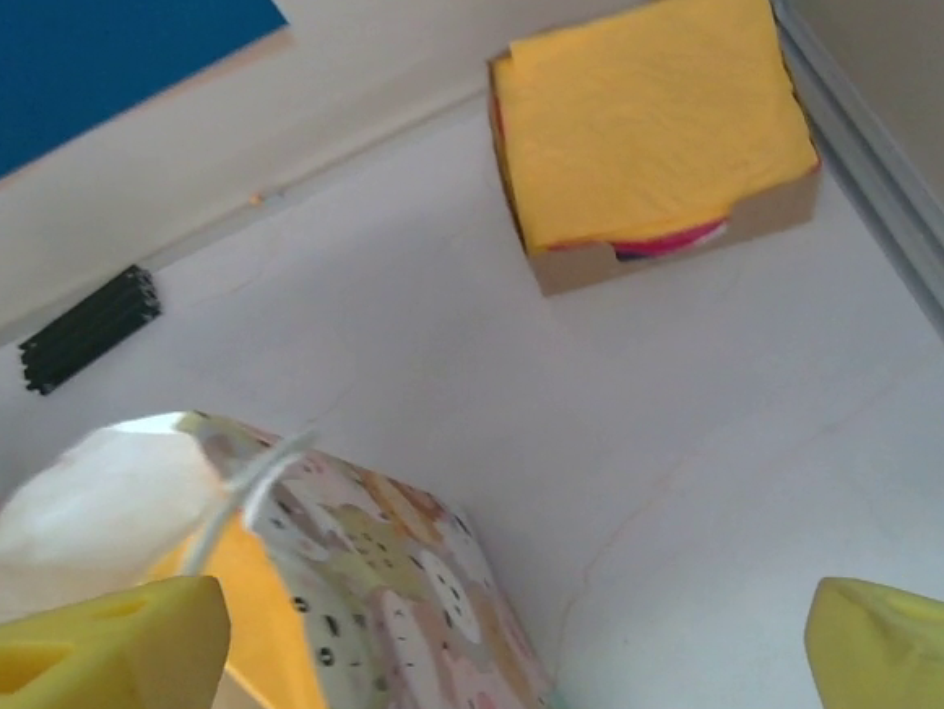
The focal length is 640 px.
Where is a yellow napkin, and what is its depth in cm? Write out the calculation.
Location: (653, 114)
Endpoints: (508, 164), (789, 79)
Apparent size = sqrt((789 - 508)^2 + (164 - 79)^2) = 294 px
Real size: about 20.8 cm
Distance from the camera = focal length * real size / apparent size = 640 * 20.8 / 294 = 45.3 cm
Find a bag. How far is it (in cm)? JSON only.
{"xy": [379, 643], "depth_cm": 21.6}
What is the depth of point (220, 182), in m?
0.629
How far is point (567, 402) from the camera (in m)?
0.471
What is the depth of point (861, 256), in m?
0.444
